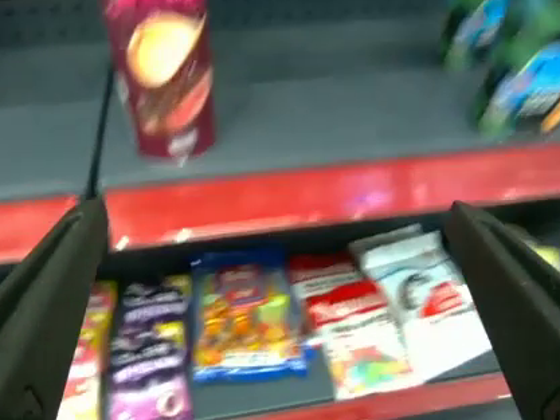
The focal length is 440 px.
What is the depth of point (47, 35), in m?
0.49
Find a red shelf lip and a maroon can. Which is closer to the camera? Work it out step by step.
Red shelf lip: pixel (185, 211), depth ≈ 30.1 cm
Maroon can: pixel (156, 14), depth ≈ 24.8 cm
Comparison: 24.8 < 30.1
Closer to the camera: maroon can
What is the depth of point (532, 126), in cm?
32.8
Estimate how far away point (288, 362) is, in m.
0.60
